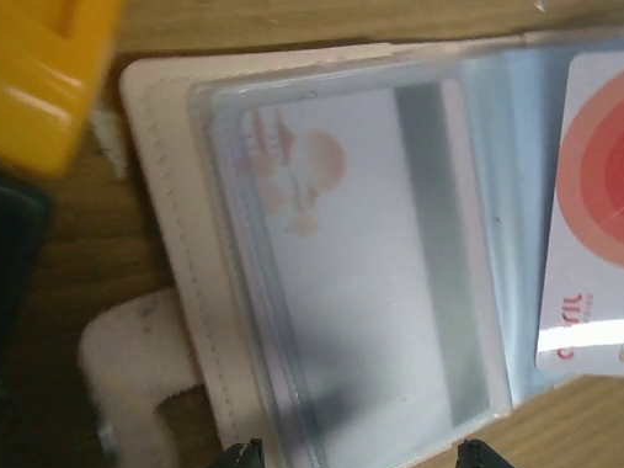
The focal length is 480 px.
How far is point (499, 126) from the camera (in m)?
0.124
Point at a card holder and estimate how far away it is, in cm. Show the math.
Pixel: (358, 288)
Edge pixels: (390, 46), (421, 460)
Apparent size = sqrt((421 - 390)^2 + (460 - 46)^2) = 415 px
True size ≈ 10.5 cm
Distance from the camera = focal length * true size / apparent size = 480 * 10.5 / 415 = 12.1 cm
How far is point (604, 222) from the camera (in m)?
0.128
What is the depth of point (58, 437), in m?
0.094
